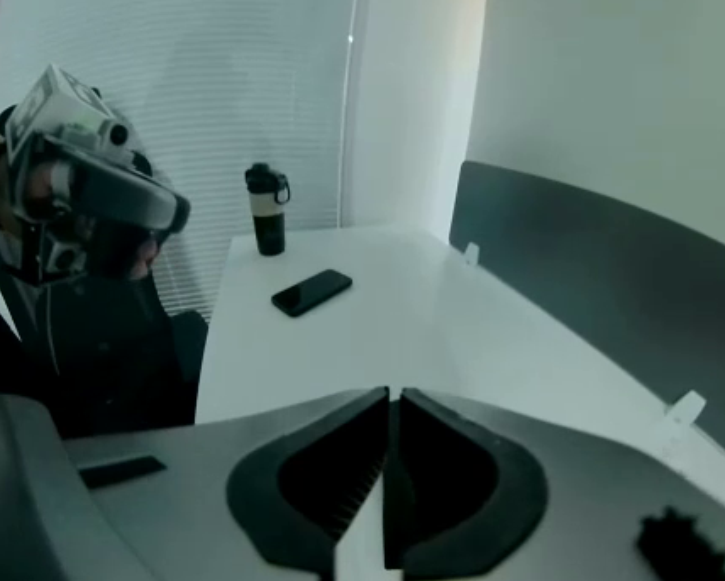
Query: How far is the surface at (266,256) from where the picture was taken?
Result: 611 millimetres or so.
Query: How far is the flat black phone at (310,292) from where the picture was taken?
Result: 479 millimetres or so.
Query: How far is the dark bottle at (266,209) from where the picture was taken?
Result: 547 millimetres or so.
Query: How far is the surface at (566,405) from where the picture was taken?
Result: 285 millimetres or so.
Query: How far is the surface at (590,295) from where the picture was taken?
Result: 350 millimetres or so.
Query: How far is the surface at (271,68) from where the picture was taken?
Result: 546 millimetres or so.
